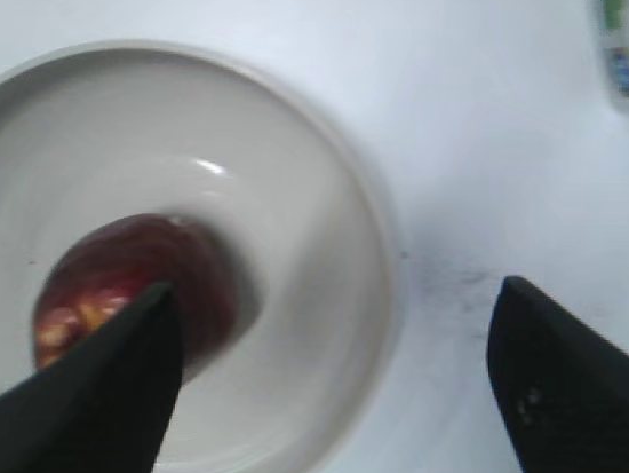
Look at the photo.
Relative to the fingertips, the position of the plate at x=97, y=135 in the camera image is higher.
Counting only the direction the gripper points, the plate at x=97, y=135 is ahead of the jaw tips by 14 centimetres.
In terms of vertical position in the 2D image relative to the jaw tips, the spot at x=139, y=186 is further up.
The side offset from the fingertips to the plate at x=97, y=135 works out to 10 centimetres left.
